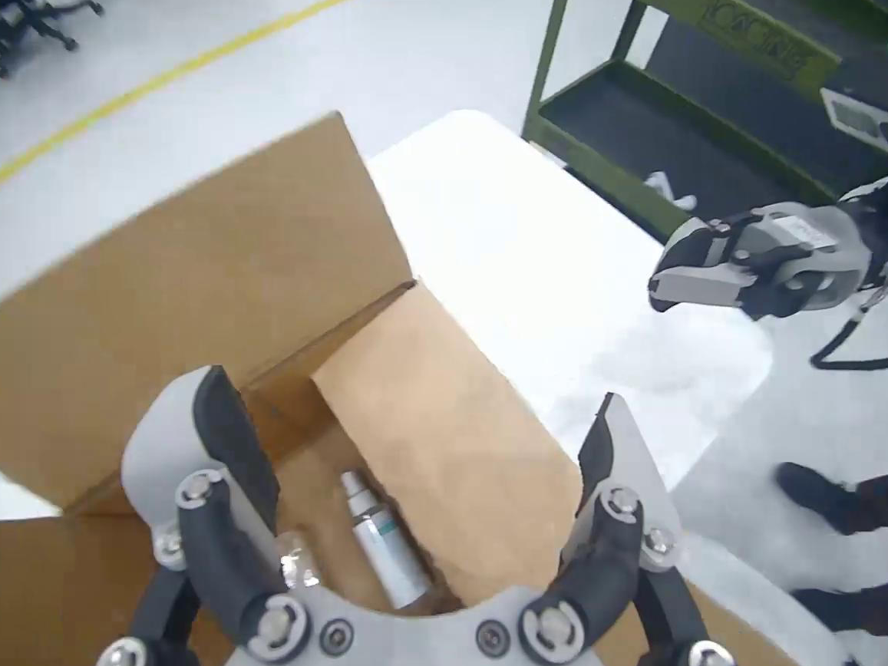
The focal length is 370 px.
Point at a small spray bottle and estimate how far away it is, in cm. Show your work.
Pixel: (381, 533)
Edges: (346, 472), (414, 601)
Size in the image = √((414 − 346)² + (601 − 472)²) = 146 px
Actual size ≈ 12.4 cm
Depth = focal length × actual size / size in the image = 370 × 12.4 / 146 = 31.4 cm
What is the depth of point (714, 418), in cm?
41.6
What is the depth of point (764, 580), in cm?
59.9
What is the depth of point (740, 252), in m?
0.23
